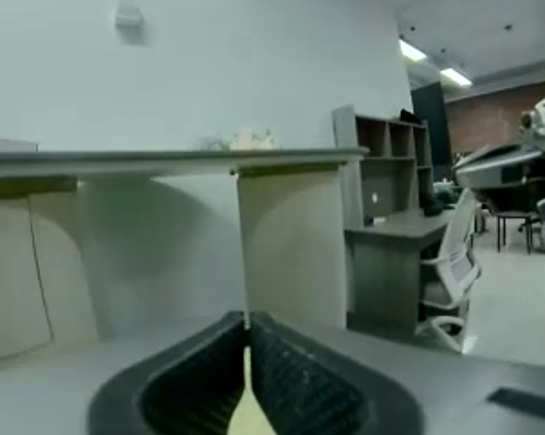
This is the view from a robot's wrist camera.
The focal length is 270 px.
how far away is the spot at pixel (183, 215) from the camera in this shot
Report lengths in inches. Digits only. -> 36.1
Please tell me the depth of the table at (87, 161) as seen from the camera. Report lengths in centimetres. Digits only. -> 30.1
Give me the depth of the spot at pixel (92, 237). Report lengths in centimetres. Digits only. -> 74.9
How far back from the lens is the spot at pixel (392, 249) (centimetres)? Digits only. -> 115.6
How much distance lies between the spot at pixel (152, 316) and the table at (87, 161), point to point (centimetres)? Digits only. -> 74.1
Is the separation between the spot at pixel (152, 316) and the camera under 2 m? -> yes
